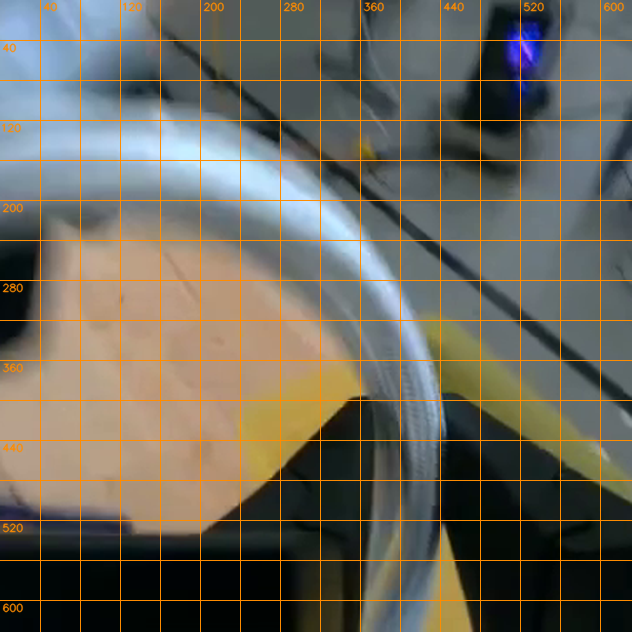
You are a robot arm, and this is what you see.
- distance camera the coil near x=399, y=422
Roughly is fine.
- 9 centimeters
